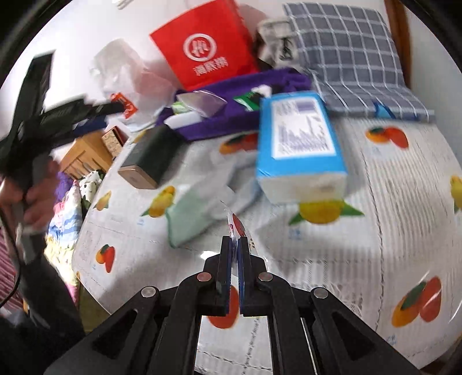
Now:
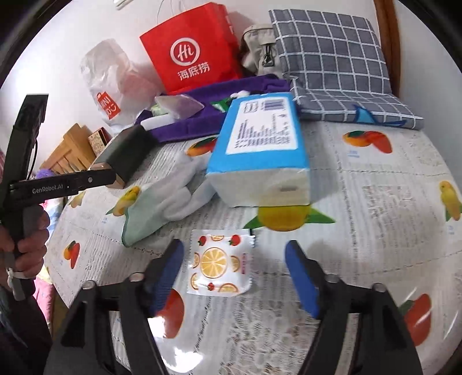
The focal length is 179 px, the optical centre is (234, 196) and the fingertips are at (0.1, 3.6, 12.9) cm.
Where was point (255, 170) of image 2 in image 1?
[302, 174]
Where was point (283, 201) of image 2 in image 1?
[320, 197]
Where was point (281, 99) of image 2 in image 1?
[312, 101]
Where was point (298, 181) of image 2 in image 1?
[336, 182]
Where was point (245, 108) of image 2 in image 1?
[278, 109]
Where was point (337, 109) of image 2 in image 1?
[358, 106]
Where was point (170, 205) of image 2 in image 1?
[217, 205]
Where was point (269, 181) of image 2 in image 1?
[314, 183]
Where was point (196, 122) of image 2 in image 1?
[225, 120]
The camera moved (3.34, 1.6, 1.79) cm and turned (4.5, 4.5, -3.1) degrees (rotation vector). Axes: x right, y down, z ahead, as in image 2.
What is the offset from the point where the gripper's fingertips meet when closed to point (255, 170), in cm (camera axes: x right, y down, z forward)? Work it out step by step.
Match in image 1: (302, 174)
Lens distortion: too large to triangulate
Estimated depth: about 14.0 cm
Right of the camera = (x - centre x) * depth / focal length = (255 - 234) * 14.0 / 179 = 1.6 cm
Down from the camera = (y - centre y) * depth / focal length = (170 - 196) * 14.0 / 179 = -2.0 cm
From the fingertips = (right, down, depth) - fingertips = (1.6, -2.0, 14.0) - (0.1, 3.6, 12.9) = (1.5, -5.6, 1.1) cm
Between the fingers? no
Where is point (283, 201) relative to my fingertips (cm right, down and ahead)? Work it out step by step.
Match in image 1: (320, 197)
Lens distortion: too large to triangulate
Estimated depth: about 16.9 cm
Right of the camera: about 4.8 cm
Down from the camera: about 0.5 cm
From the fingertips = (right, down, depth) - fingertips = (4.8, 0.5, 16.9) - (0.1, 3.6, 12.9) = (4.7, -3.1, 4.0) cm
Between the fingers? no
